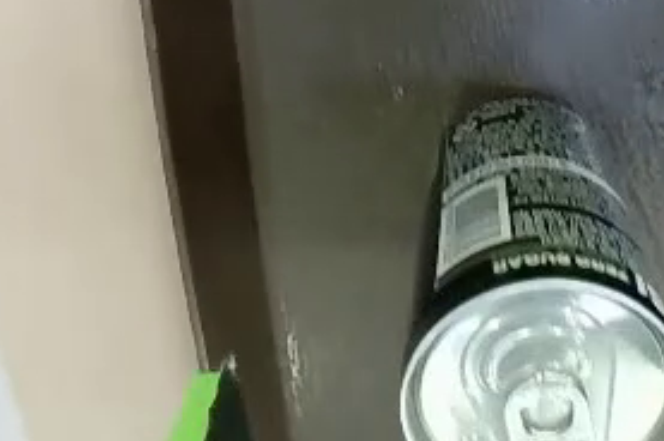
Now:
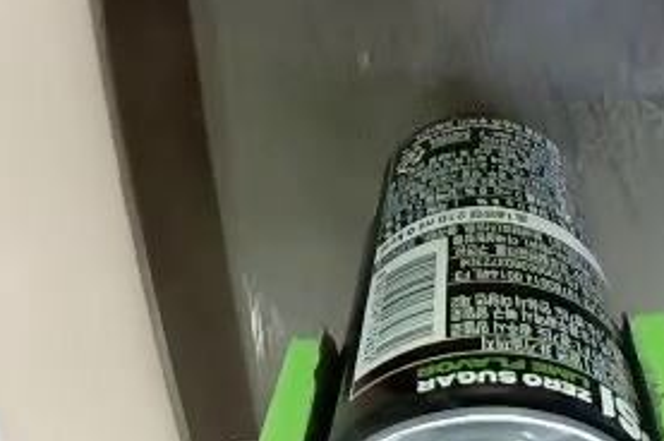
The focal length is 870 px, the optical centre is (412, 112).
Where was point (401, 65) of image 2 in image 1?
[431, 96]
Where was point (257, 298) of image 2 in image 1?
[293, 325]
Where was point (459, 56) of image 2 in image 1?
[485, 87]
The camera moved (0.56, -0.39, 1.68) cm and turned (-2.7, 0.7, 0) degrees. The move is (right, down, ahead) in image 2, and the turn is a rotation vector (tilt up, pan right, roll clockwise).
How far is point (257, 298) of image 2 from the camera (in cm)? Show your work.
Match in image 1: (293, 325)
Lens distortion: small
Corrected for the turn = (293, 325) rotated by (2.7, -0.7, 0) degrees = (283, 282)
Shift in x = 283 - 257 = 26 px
Pixels from centre = 283 - 412 = -129 px
Depth = (focal length · move right - pixels from centre · move ahead) / shift = (870 · 0.56 - (-129) · 1.68) / 26 = (487.2 - (-216.72)) / 26 = 703.92 / 26 = 27.1 cm
